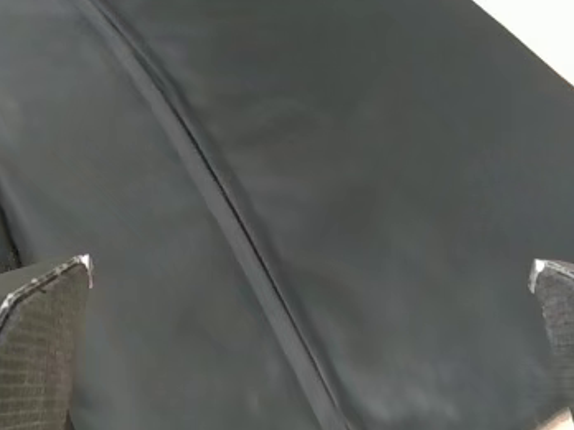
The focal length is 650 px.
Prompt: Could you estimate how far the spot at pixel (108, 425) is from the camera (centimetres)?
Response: 21 cm

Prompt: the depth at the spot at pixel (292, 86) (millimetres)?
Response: 301 mm

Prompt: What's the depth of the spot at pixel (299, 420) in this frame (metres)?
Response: 0.22 m

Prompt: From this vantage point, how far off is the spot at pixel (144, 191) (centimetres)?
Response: 26 cm

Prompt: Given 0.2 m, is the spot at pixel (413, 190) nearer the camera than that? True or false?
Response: false

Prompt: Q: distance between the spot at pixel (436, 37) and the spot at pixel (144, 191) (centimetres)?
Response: 17 cm

